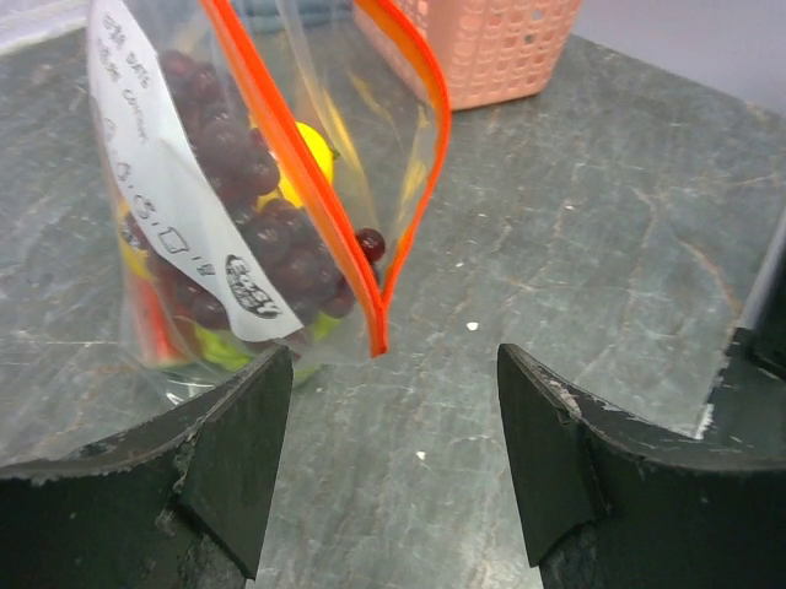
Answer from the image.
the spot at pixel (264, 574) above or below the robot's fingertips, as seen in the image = below
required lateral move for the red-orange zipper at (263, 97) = left
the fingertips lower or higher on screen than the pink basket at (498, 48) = lower
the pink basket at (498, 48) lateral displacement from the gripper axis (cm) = 9.3 right
